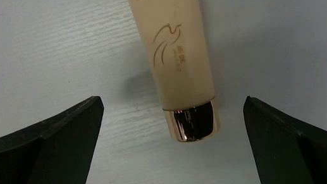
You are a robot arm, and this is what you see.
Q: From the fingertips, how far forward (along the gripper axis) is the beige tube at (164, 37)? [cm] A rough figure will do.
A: 2 cm
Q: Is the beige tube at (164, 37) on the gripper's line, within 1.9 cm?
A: No
